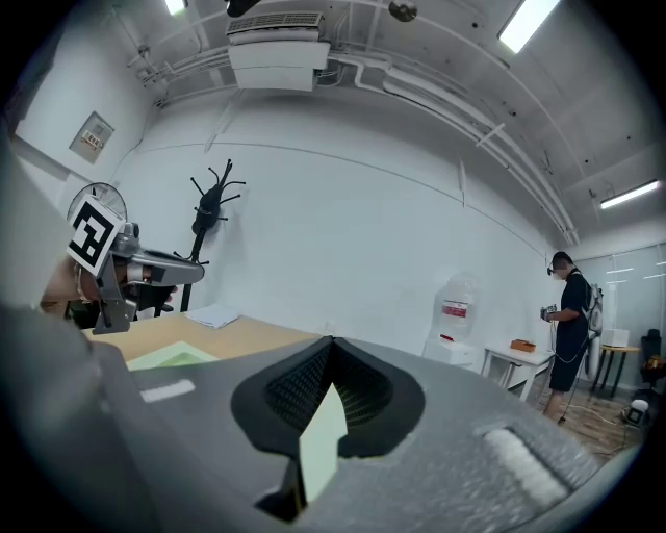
more remote of pixel [308, 116] and pixel [344, 304]:
pixel [308, 116]
more remote of pixel [461, 349] and pixel [399, 169]:
pixel [399, 169]
pixel [355, 289] depth from viewpoint:
103 cm
d(pixel [355, 289], pixel [308, 116]):
168 cm
d(pixel [344, 304], pixel [399, 169]):
120 cm
pixel [408, 234] camera depth:
111 cm
